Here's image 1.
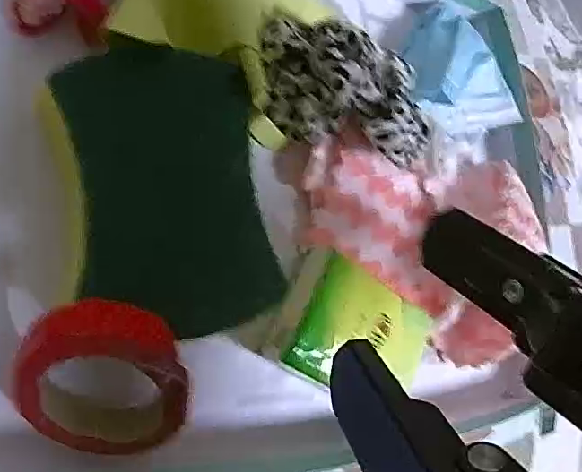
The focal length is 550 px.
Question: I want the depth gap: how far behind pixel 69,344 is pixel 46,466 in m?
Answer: Approximately 0.025 meters.

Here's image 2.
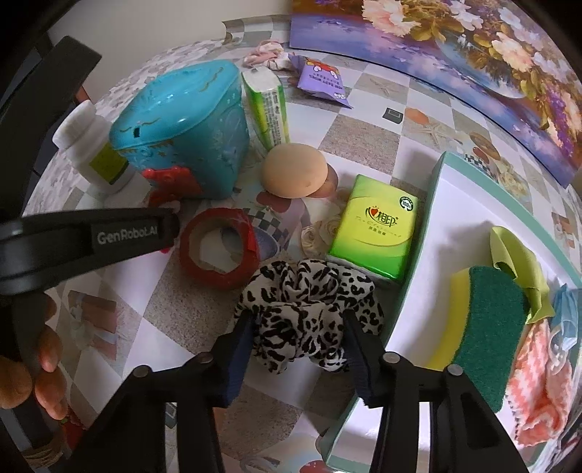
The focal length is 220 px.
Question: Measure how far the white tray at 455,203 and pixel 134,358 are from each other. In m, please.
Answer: Approximately 0.289 meters.

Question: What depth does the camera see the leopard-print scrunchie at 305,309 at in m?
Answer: Approximately 0.101 meters.

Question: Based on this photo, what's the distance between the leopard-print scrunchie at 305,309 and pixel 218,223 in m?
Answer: Approximately 0.090 meters.

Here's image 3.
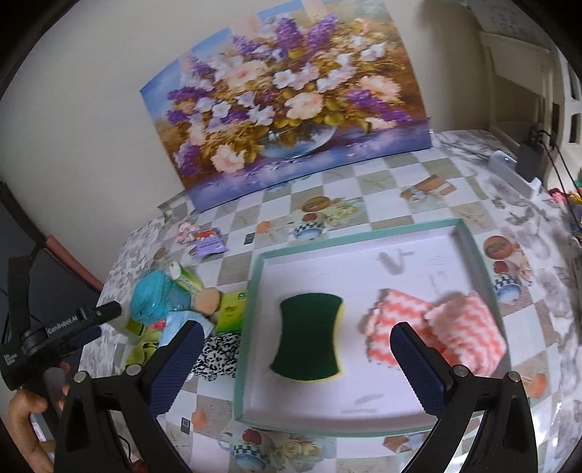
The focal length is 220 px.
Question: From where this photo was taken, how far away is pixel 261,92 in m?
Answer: Approximately 0.356 meters.

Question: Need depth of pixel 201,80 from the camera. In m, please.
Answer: Approximately 0.338 meters.

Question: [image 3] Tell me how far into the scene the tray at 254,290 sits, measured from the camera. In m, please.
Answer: Approximately 0.300 meters.

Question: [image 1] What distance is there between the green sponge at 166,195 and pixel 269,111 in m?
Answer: Approximately 0.061 meters.

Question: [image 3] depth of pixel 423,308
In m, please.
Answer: Approximately 0.204 meters.

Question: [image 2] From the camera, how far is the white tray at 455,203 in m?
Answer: Approximately 0.150 meters.

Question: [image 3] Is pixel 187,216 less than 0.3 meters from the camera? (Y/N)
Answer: N.

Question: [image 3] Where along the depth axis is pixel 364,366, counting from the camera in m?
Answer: Approximately 0.208 meters.

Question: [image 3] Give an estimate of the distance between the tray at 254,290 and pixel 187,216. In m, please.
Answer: Approximately 0.407 meters.

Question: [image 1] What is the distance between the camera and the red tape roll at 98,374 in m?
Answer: Approximately 0.179 meters.

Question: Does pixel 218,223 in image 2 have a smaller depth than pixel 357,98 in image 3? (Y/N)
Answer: Y.

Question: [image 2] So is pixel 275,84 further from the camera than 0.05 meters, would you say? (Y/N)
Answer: Y.

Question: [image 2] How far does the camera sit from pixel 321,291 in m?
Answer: Approximately 0.114 meters.

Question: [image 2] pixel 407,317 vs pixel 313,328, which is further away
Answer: Pixel 407,317.

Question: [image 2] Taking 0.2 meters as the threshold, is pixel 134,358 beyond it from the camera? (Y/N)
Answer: N.

